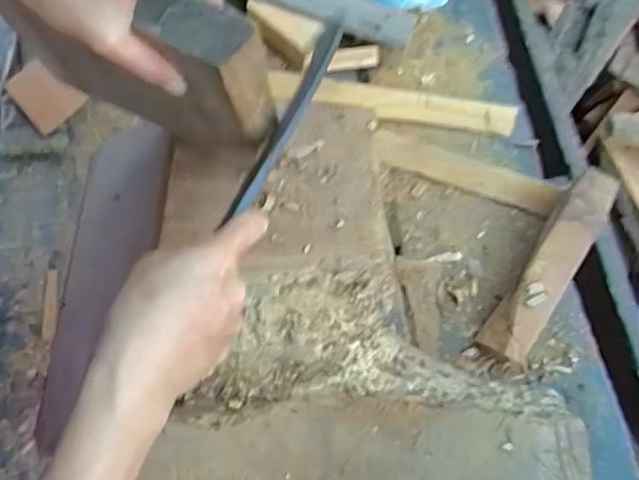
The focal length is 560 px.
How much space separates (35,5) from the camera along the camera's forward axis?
283 mm

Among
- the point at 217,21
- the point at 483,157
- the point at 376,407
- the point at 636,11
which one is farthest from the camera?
the point at 636,11

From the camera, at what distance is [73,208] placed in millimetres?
620

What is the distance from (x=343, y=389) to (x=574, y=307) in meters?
0.31

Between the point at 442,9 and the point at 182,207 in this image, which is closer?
the point at 182,207

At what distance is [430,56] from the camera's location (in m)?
0.67

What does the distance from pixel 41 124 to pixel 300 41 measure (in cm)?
30.1

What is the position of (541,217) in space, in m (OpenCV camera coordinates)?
(0.246, -0.025, 0.622)

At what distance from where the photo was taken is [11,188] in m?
0.63

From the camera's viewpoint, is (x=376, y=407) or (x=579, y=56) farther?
(x=579, y=56)

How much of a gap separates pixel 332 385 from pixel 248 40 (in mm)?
257

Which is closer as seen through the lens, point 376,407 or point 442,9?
point 376,407

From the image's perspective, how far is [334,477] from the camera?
1.334ft

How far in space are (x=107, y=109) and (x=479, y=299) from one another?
46.9 centimetres

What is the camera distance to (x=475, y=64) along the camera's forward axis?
0.67m

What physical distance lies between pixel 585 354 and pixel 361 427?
0.997 feet

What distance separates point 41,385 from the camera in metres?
0.58

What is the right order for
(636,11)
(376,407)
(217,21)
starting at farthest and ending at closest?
(636,11), (376,407), (217,21)

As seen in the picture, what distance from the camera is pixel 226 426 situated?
0.41 meters

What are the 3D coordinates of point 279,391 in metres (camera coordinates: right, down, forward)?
(-0.031, 0.117, 0.434)

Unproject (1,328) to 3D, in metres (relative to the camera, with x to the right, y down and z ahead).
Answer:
(-0.334, 0.093, 0.588)

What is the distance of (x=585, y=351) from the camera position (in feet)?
1.93

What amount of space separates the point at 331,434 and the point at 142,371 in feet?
0.58
